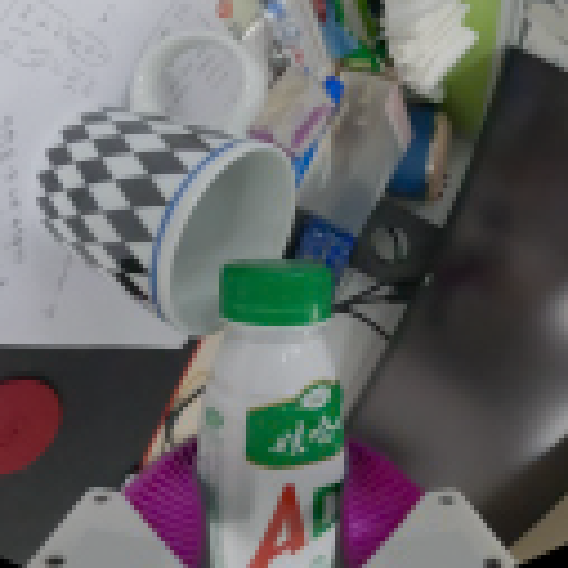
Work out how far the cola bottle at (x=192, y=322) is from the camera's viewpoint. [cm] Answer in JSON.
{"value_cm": null}
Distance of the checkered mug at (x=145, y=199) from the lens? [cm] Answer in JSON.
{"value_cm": 11}
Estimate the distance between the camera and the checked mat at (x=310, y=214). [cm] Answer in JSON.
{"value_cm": null}
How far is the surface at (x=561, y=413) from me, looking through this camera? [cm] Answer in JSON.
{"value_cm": 35}
